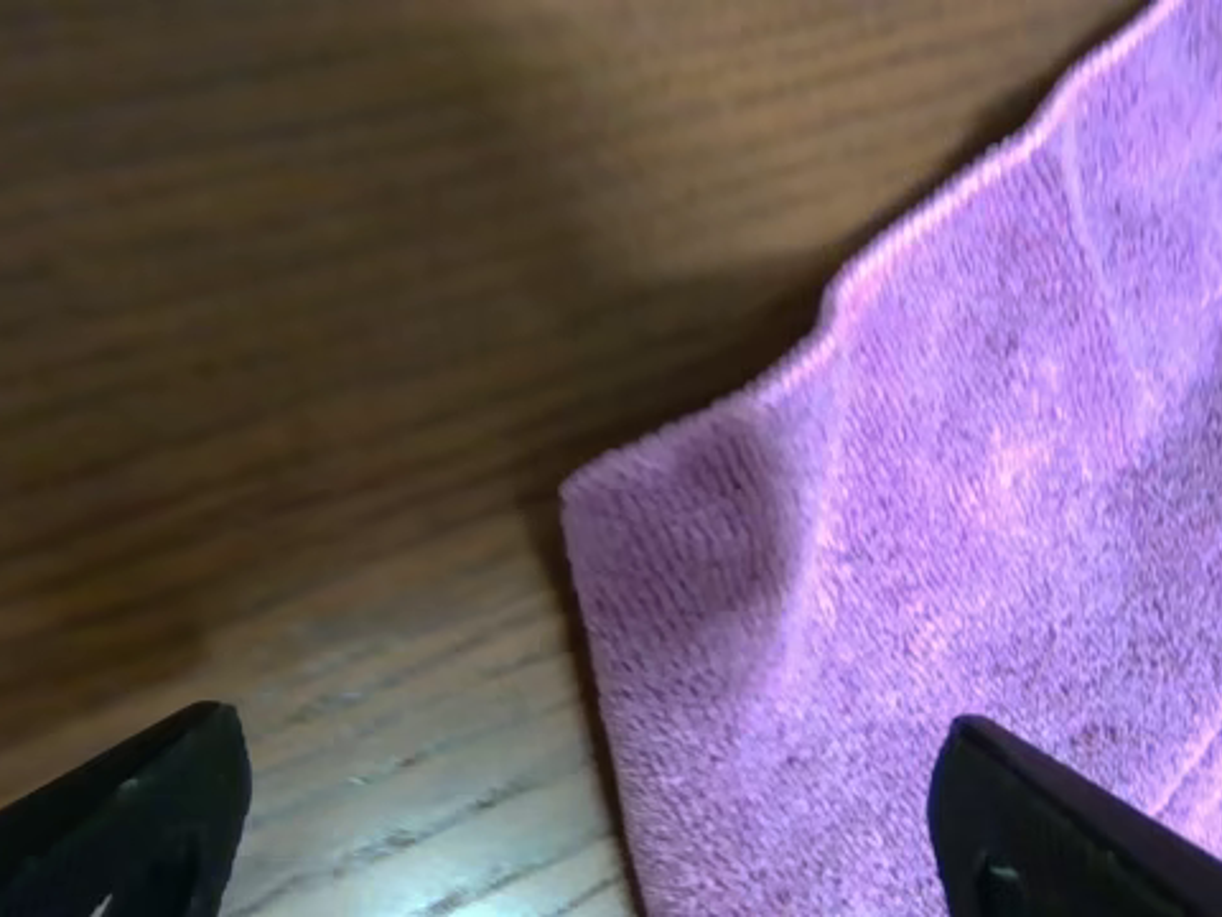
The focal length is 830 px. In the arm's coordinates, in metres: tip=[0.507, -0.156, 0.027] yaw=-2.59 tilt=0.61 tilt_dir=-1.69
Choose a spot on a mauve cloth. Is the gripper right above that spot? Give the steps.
Mauve cloth: at (1027, 513)
Going straight down, the gripper lands at: (491, 685)
Gap right in the image ~ 0.107 m
Gap up in the image ~ 0.026 m
Image right, in the arm's axes = (cos(yaw), sin(yaw)) = (cos(-2.59), sin(-2.59)) = (-0.852, -0.524)
Image up, in the arm's axes = (-sin(yaw), cos(yaw)) = (0.524, -0.852)
Move = gap right * image right + gap up * image up = 0.107 * (-0.852, -0.524) + 0.026 * (0.524, -0.852) = (-0.078, -0.078) m
Target = tip + move = (0.507, -0.156) + (-0.078, -0.078) = (0.429, -0.234) m
Distance to move = sqrt((-0.078)**2 + (-0.078)**2) = 0.110 m
Lined up (within 0.02 m)? 0.110 >= 0.02, so no
